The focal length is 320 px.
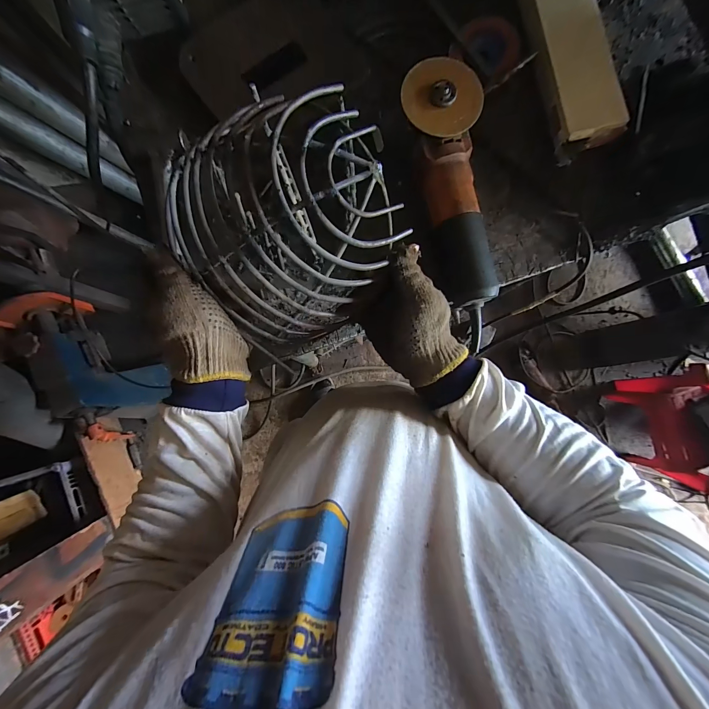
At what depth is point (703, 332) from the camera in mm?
1095

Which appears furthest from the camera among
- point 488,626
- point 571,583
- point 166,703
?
point 571,583

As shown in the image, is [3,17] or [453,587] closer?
[453,587]

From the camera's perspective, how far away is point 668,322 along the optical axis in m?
1.361

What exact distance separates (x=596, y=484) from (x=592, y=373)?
1288mm

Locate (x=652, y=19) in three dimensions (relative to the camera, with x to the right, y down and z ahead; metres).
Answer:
(0.433, -0.487, 0.459)

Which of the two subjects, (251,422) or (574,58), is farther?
(251,422)

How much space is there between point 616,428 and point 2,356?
2151mm

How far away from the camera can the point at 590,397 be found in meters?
1.288

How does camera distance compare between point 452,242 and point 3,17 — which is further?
point 3,17

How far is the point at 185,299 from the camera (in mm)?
280

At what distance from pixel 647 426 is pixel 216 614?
1585mm

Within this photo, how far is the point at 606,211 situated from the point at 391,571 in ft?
1.750

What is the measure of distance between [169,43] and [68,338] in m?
0.859

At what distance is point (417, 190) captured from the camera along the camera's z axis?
1.381ft

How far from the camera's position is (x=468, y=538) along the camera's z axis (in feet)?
0.663

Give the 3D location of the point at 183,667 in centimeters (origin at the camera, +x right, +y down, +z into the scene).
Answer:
(-7.7, 14.1, 14.2)

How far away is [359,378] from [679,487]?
50.88 inches

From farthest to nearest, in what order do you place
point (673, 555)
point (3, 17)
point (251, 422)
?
point (251, 422) → point (3, 17) → point (673, 555)

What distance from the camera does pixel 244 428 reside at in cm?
128.0

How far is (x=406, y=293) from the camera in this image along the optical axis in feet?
0.964

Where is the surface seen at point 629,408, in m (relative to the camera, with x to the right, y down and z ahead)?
(1.077, 0.211, 1.235)

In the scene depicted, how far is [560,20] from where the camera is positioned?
41.0 centimetres
